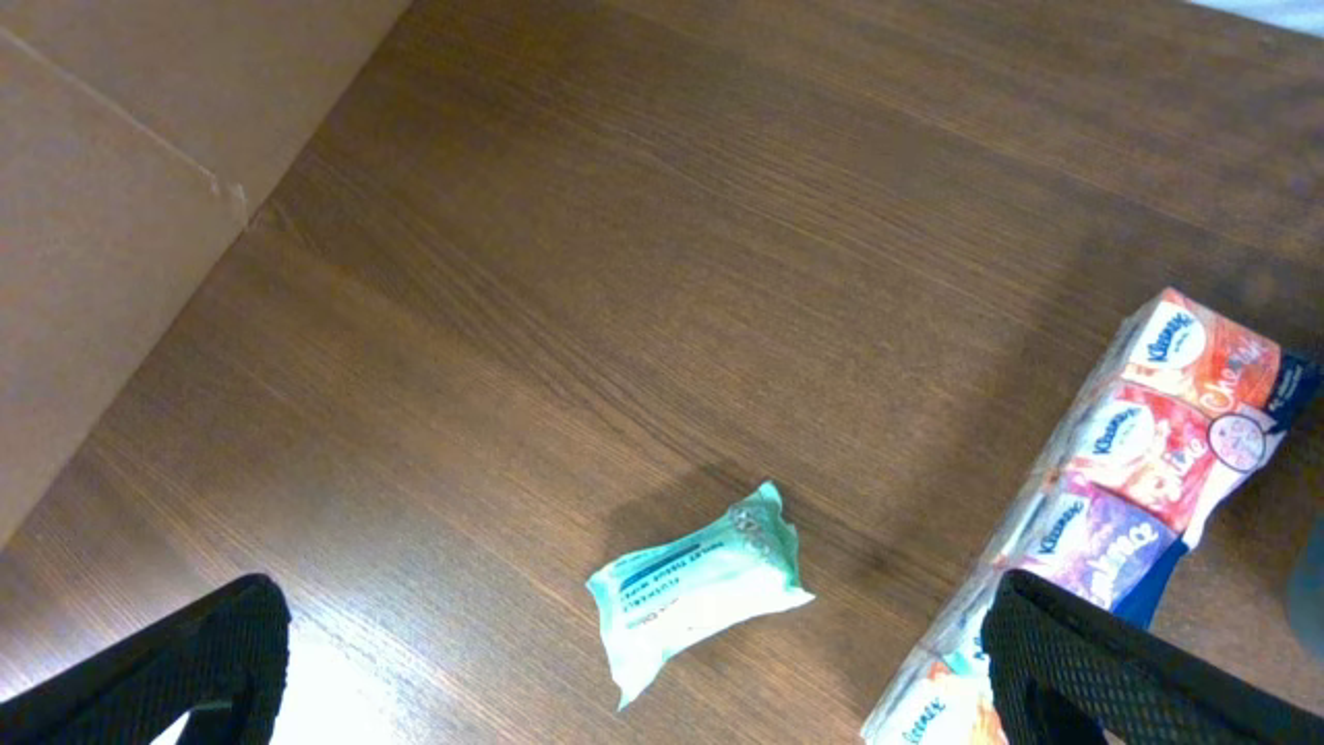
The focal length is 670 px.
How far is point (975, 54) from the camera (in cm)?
44.5
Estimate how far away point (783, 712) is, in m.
0.355
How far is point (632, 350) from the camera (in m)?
0.430
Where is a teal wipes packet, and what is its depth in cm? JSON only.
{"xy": [677, 590], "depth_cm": 34.4}
